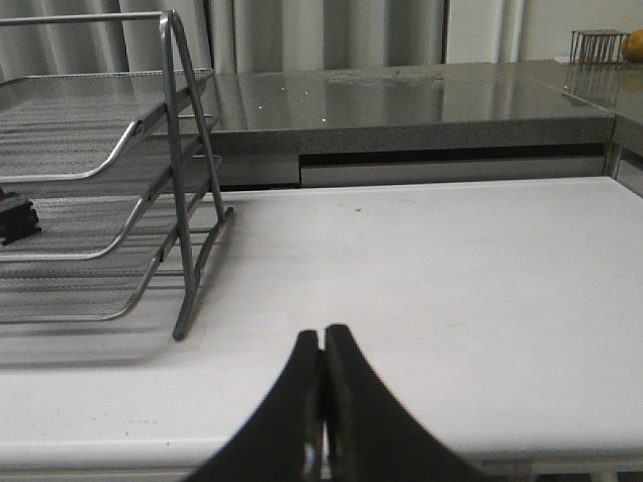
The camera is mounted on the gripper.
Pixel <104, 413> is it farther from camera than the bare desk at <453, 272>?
no
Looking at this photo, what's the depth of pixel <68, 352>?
435 millimeters
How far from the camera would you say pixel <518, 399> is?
367 millimeters
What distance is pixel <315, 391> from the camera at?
85 millimeters
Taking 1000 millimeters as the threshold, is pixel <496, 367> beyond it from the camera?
no
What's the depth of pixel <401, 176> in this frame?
748 millimeters
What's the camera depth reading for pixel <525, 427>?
345 millimeters
